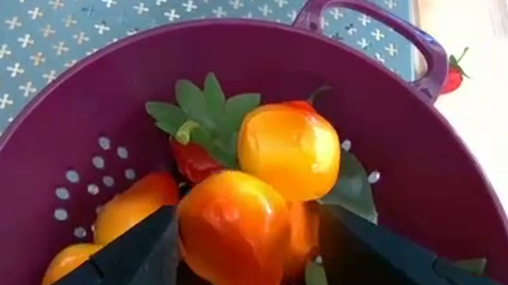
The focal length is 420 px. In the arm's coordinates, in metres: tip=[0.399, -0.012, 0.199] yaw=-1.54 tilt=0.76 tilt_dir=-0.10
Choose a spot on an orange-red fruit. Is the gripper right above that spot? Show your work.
Orange-red fruit: at (233, 236)
Where the gripper would land: (259, 226)
Error right in the image ≈ -0.007 m
Error up in the image ≈ -0.004 m
Image right, in the arm's axes = (cos(yaw), sin(yaw)) = (cos(-1.54), sin(-1.54)) = (0.031, -1.000)
Image up, in the arm's axes = (-sin(yaw), cos(yaw)) = (1.000, 0.031)
Move = error right × image right + error up × image up = -0.007 × (0.031, -1.000) + (-0.004) × (1.000, 0.031) = (-0.004, 0.007) m
New position = tip + move = (0.399, -0.012) + (-0.004, 0.007) = (0.395, -0.005) m
Distance to move = √((-0.004)² + 0.007²) = 0.008 m
Lined up (within 0.02 m)? 0.008 < 0.02, so yes
